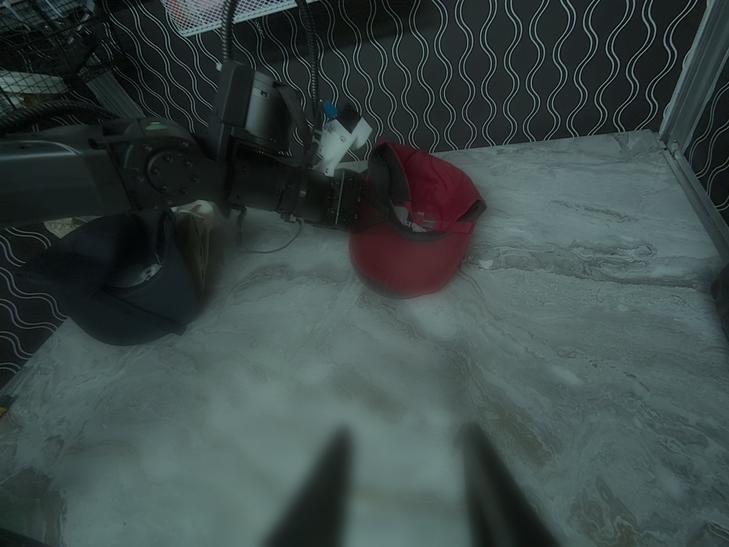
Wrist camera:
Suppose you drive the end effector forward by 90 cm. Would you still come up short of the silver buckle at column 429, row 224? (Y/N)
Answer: N
